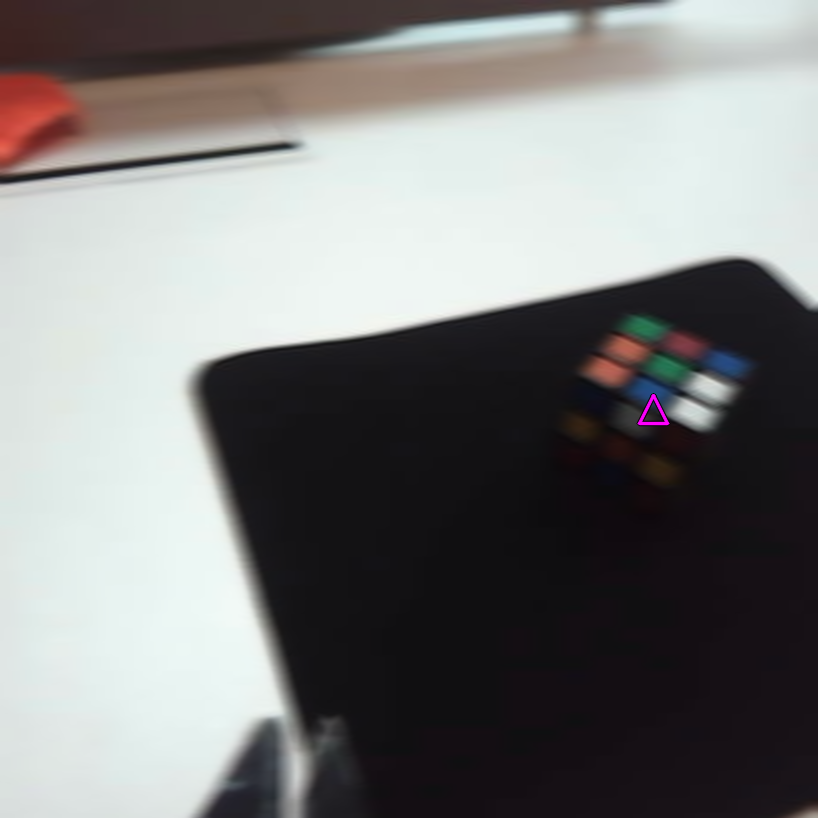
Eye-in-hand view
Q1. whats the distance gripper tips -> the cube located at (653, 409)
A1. 10.9 inches

